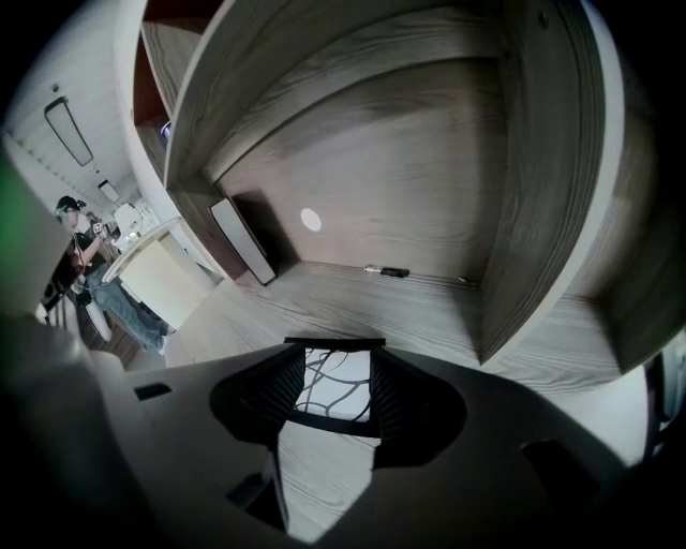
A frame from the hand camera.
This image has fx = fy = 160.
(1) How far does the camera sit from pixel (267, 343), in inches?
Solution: Pixel (267, 343) lies at roughly 10.1 inches from the camera.
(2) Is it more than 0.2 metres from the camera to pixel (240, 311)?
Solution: yes
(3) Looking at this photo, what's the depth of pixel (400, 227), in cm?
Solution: In this image, the depth of pixel (400, 227) is roughly 22.6 centimetres.
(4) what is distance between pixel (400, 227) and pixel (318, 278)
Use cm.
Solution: Pixel (318, 278) lies at a distance from pixel (400, 227) of about 20.1 centimetres.
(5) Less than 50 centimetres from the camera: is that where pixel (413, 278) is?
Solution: yes
